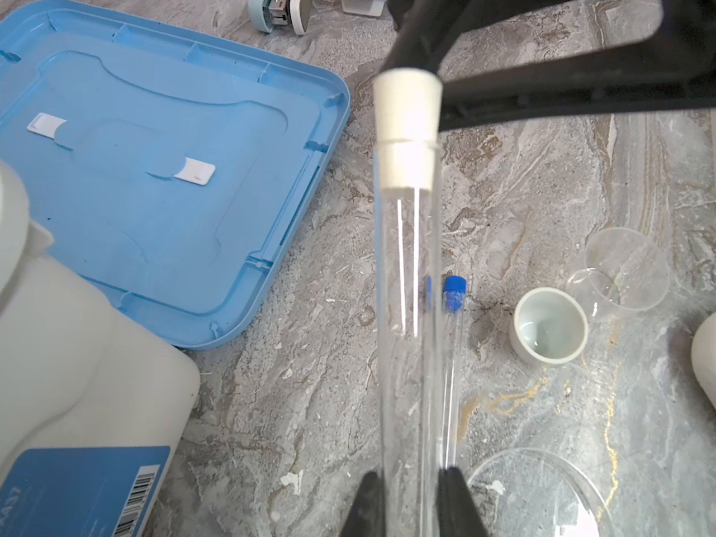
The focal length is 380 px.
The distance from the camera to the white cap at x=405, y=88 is 3.0in.
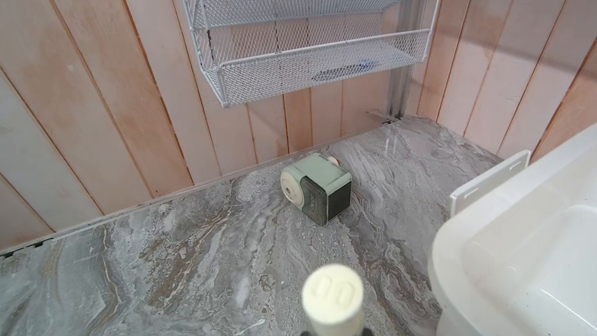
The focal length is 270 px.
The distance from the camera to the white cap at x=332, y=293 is 2.6in.
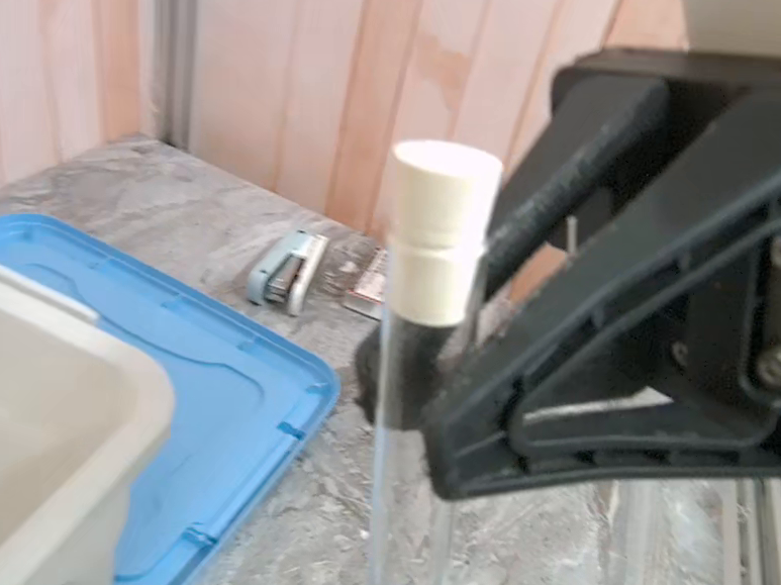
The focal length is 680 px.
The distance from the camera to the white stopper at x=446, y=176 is 3.5in.
